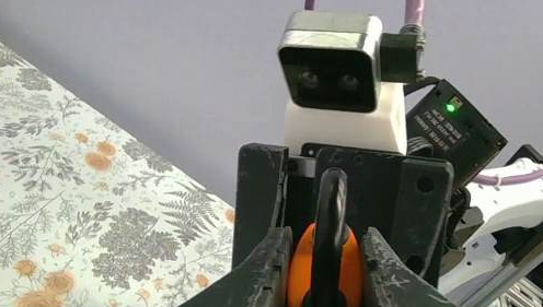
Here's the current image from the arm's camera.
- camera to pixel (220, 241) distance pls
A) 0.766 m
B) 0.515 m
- A
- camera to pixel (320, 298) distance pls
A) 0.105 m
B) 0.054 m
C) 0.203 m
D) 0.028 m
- A
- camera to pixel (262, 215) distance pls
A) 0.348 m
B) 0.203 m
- B
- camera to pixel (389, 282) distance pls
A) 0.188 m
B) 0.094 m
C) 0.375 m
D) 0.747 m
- B
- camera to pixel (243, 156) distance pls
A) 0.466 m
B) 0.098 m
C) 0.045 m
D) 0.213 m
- D
